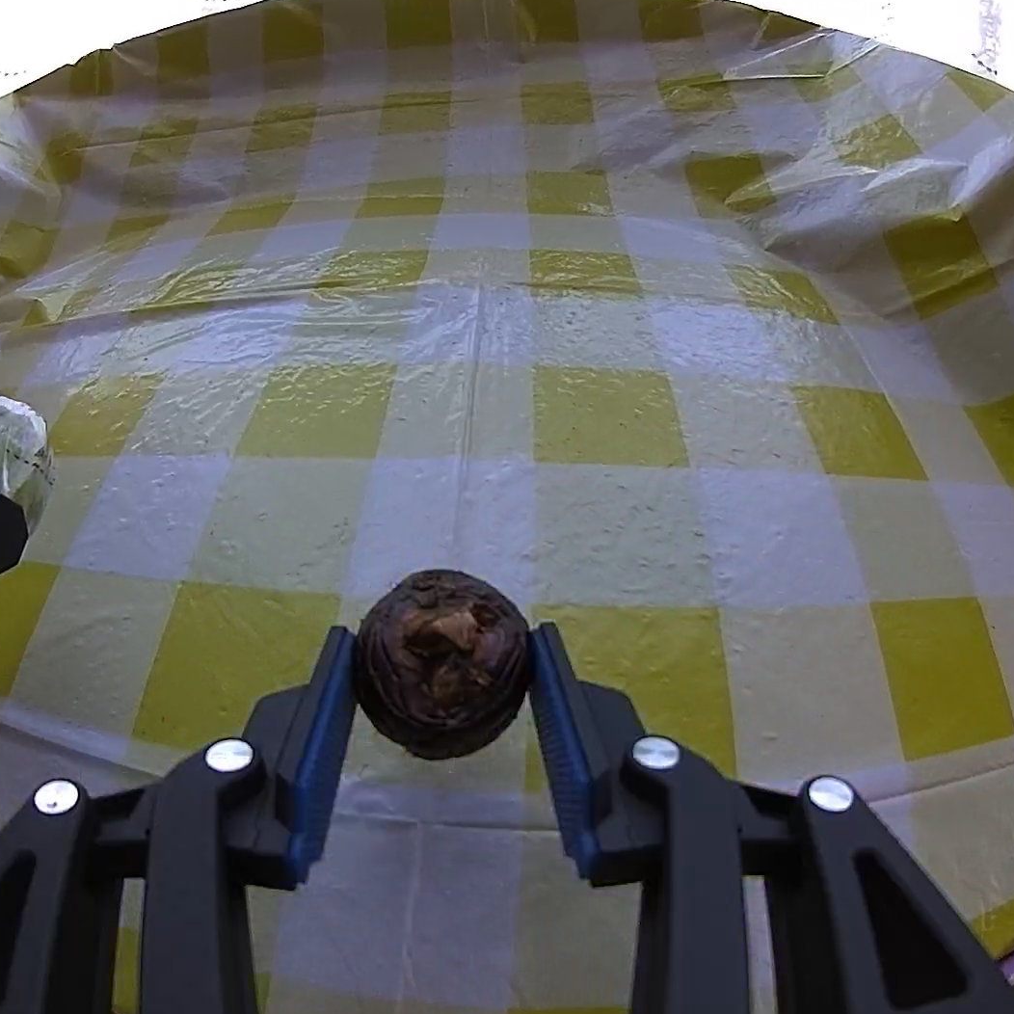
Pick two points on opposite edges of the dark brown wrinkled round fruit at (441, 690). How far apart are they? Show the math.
True span ≈ 3.7 cm
Edges: (441, 570), (441, 759)
Apparent span = 759 - 570 = 189 px
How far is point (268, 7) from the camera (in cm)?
38.0
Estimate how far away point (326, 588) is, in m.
0.176
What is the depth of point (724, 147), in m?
0.332
